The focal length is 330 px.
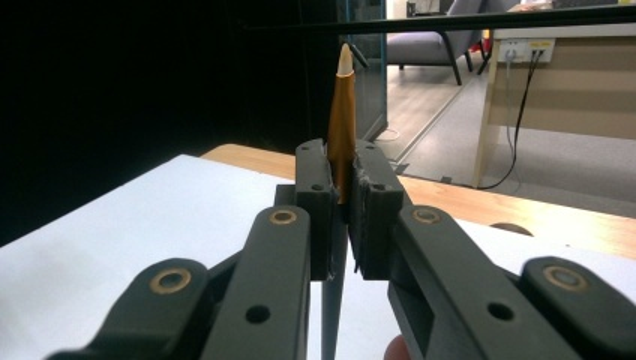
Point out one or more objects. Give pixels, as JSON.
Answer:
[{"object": "thin pen-like stick", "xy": [341, 113]}]

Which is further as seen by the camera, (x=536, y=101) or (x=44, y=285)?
(x=536, y=101)

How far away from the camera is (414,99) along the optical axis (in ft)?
9.448

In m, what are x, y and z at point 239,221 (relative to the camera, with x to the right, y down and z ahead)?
(-0.099, 0.053, 0.416)

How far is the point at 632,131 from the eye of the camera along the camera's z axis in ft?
3.769

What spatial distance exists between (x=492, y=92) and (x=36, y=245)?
1.493 m

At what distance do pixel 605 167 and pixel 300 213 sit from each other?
210.7 centimetres

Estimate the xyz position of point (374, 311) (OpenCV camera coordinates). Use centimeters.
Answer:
(4.9, 11.4, 28.0)

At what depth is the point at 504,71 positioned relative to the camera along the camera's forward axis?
1277mm

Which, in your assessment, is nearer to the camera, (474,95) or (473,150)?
(473,150)

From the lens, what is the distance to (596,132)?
3.957 ft

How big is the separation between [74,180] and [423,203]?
1.149m

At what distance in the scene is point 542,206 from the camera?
0.401m

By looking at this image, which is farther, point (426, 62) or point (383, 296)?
point (426, 62)

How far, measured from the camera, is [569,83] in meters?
1.181

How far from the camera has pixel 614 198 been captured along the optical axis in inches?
55.35

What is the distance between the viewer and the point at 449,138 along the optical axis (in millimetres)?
2110

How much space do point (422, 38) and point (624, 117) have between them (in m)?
2.217
